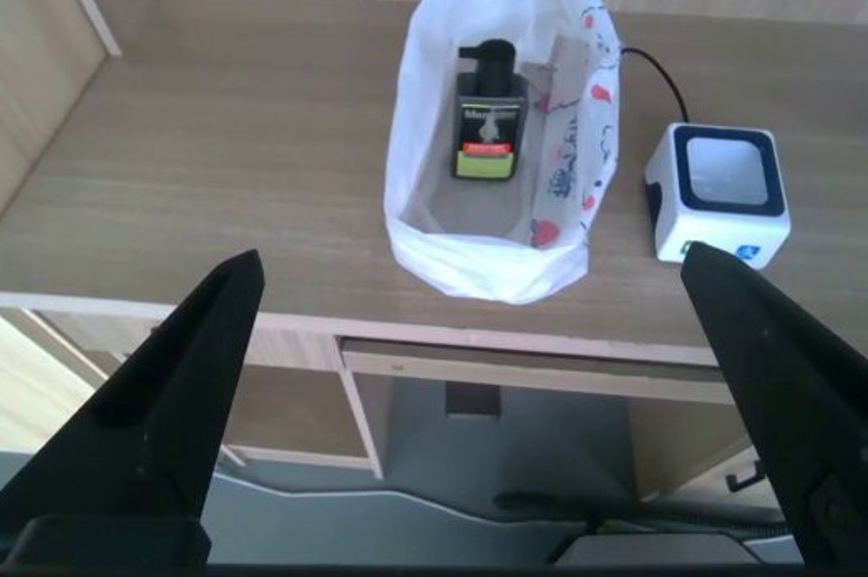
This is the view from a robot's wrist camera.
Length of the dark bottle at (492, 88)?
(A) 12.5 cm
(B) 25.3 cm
A
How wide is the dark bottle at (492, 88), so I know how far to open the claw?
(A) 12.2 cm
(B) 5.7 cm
B
